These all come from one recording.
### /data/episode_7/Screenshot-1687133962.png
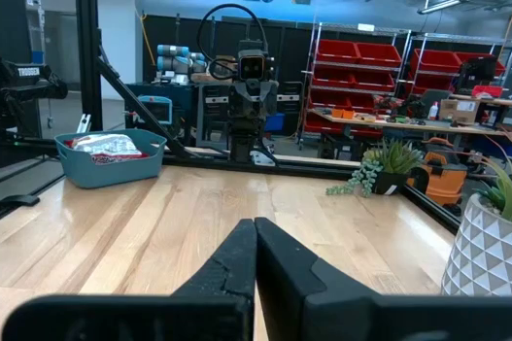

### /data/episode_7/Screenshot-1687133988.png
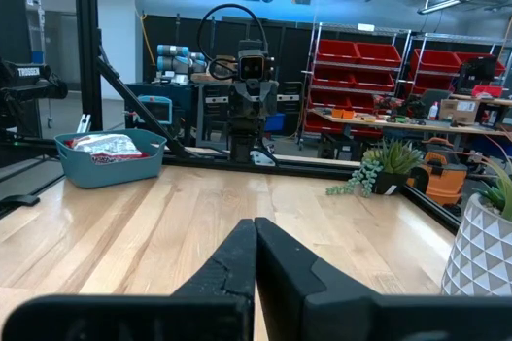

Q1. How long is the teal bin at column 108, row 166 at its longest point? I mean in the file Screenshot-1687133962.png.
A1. About 19.5 centimeters

